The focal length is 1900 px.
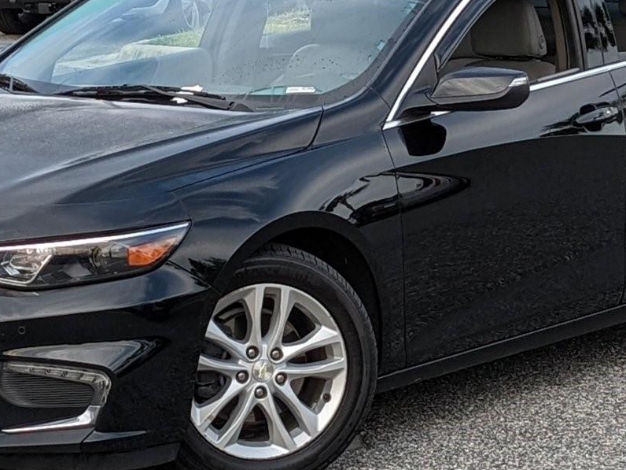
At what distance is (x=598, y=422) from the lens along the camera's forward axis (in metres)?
5.76

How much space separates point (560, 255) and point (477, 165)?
48cm

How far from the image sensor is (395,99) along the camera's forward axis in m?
5.51

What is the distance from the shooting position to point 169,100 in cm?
564

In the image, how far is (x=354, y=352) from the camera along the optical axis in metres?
5.21

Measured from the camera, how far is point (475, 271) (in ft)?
18.5

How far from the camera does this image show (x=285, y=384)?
5.14 metres

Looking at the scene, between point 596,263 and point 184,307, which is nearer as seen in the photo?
point 184,307

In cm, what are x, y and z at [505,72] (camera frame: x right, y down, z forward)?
(56, -48, 557)

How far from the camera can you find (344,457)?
5.41m

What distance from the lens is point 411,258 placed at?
5.41 meters

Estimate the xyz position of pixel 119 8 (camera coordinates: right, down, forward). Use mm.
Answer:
(-664, -776, 6492)

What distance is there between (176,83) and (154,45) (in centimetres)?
35

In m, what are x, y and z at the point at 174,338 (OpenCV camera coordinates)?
(-0.35, 0.26, 4.83)

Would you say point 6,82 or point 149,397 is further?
point 6,82

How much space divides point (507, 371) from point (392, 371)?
971mm

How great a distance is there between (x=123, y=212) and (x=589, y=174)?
179 centimetres

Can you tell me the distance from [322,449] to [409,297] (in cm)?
54

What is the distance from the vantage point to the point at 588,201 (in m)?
5.98

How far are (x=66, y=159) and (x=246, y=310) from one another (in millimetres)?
627

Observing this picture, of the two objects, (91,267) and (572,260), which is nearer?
(91,267)
